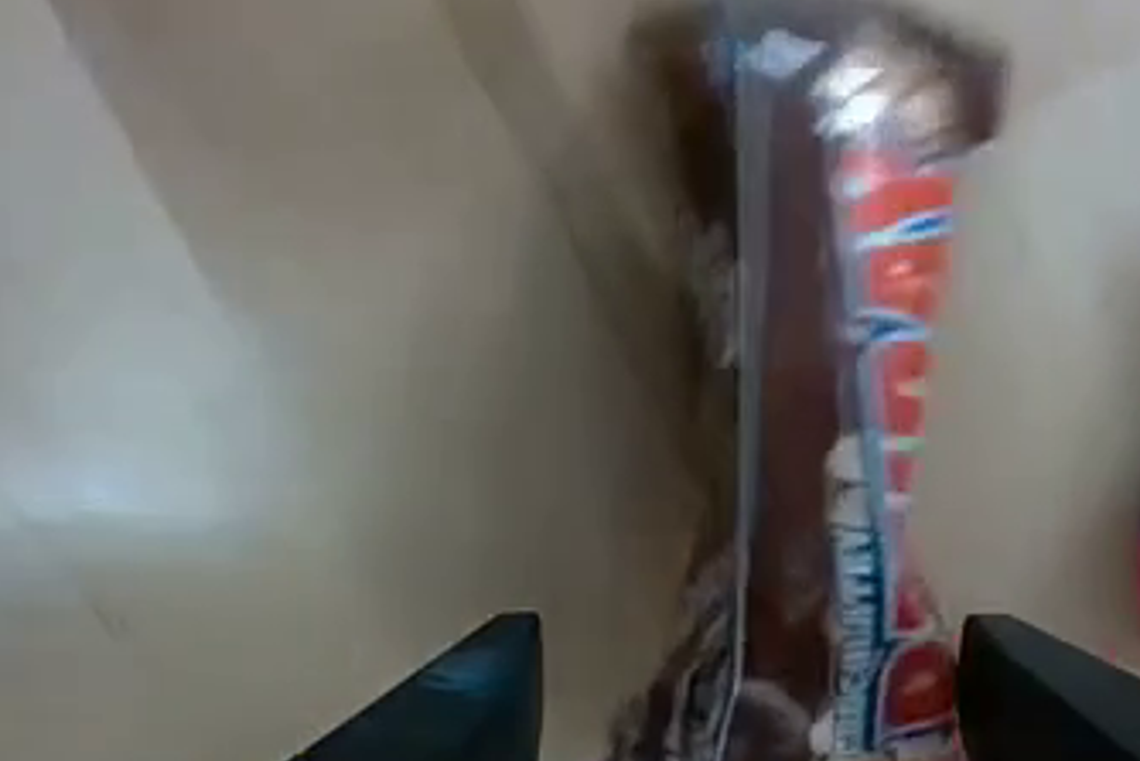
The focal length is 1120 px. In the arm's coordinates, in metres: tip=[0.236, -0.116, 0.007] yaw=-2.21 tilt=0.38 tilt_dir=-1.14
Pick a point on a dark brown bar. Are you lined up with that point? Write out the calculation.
Dark brown bar: pixel (807, 527)
Where the gripper would land: (781, 679)
Offset right in the picture ≈ -0.001 m
Offset up in the picture ≈ 0.016 m
Picture right, in the arm's axes = (cos(yaw), sin(yaw)) = (cos(-2.21), sin(-2.21)) = (-0.597, -0.803)
Picture up, in the arm's axes = (-sin(yaw), cos(yaw)) = (0.803, -0.597)
Move = offset right × picture right + offset up × picture up = -0.001 × (-0.597, -0.803) + 0.016 × (0.803, -0.597) = (0.013, -0.009) m
New position = tip + move = (0.236, -0.116) + (0.013, -0.009) = (0.249, -0.125) m
Length of the move = √(0.013² + (-0.009)²) = 0.016 m
Lined up (within 0.02 m)? 0.016 < 0.02, so yes
